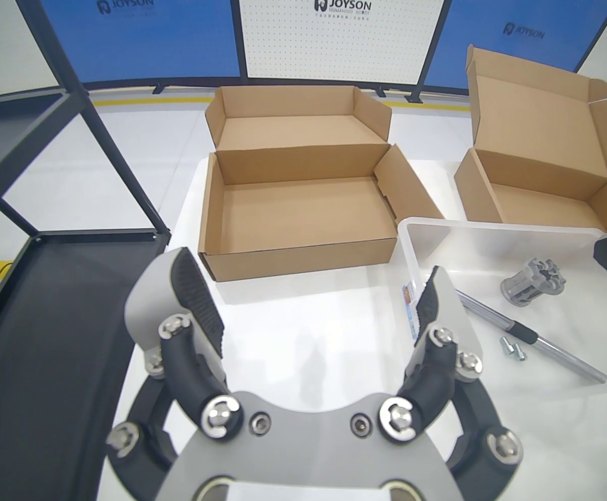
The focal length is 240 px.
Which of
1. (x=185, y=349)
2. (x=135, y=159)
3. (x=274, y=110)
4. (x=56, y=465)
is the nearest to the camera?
(x=185, y=349)

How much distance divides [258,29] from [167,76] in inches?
31.46

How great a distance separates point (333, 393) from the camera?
0.257 meters

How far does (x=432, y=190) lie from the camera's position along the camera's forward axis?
0.474 metres

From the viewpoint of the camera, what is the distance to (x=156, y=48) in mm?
1647

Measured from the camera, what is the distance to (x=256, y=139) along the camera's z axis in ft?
1.462

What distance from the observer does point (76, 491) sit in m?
0.286

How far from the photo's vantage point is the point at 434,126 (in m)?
1.781

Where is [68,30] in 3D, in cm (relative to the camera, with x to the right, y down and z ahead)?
(-168.1, -157.6, 150.5)

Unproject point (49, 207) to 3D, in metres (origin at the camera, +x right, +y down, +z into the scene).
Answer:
(-1.324, -0.228, 1.161)

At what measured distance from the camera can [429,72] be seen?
1.838 m

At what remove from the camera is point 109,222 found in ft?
3.708

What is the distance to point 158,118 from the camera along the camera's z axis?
5.661ft

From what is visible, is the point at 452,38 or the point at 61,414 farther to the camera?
the point at 452,38

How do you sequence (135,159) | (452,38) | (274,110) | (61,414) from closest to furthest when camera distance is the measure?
(61,414) < (274,110) < (135,159) < (452,38)

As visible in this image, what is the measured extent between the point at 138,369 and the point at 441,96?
107.78 inches

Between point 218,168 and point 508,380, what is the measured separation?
19.66 inches

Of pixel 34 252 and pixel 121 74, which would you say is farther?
pixel 121 74

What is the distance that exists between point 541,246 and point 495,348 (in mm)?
169

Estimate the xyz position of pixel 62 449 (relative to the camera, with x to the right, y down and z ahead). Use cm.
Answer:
(-37.1, 30.5, 31.7)

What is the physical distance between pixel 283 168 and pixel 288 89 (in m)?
0.238

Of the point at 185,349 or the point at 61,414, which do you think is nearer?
the point at 185,349

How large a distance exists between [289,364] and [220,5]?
84.76 inches
